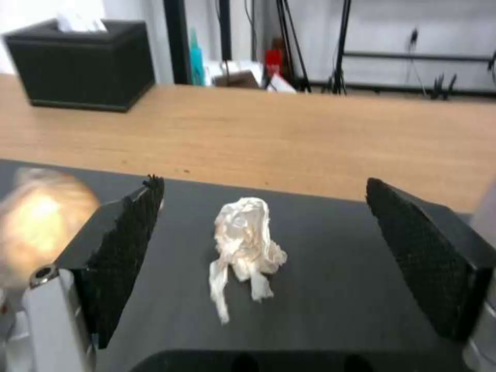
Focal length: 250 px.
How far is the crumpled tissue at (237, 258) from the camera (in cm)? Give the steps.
Actual span ≈ 6.3 cm
Opposite edges: (209, 270), (277, 243)
Span in pixels = √((277 - 209)² + (270 - 243)²) = 73 px
Depth = focal length · actual span / span in pixels = 250 · 6.3 / 73 = 21.6 cm
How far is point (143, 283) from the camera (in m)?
0.222
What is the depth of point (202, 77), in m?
0.817
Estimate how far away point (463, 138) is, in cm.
38.5
